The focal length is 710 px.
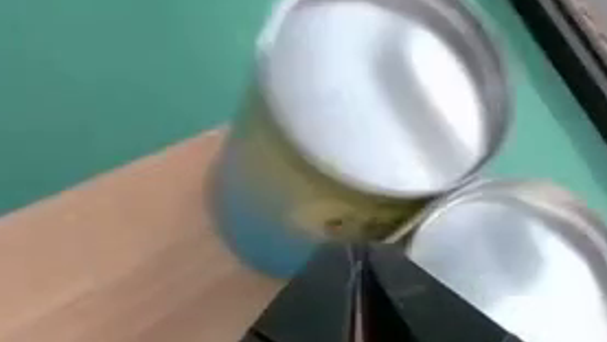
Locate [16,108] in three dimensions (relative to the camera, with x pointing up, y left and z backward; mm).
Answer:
(25, 115, -288)

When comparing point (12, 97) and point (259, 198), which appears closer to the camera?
point (259, 198)

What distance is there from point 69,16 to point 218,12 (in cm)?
6.5

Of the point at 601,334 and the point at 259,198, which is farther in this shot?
the point at 259,198

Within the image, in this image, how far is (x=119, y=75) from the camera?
30.4cm

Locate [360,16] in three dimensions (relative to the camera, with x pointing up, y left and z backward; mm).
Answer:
(38, -14, -177)

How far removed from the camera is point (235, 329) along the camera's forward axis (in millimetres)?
238

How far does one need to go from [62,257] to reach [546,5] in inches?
10.42

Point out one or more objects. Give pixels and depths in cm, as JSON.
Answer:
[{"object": "blue-and-yellow label", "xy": [290, 196], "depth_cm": 18.4}]

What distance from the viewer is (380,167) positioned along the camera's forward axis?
164 mm

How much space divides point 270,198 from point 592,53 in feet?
0.77

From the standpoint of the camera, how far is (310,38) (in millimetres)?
171

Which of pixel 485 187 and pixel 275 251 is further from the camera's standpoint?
pixel 275 251

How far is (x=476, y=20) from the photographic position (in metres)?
0.18

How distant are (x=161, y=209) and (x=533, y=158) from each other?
7.45 inches

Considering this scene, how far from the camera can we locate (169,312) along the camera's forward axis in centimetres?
23.5

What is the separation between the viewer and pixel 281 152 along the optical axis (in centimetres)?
17.2

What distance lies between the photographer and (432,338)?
76mm
